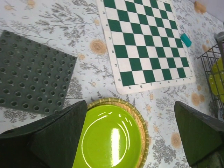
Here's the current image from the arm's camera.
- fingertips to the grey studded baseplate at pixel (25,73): 21cm.
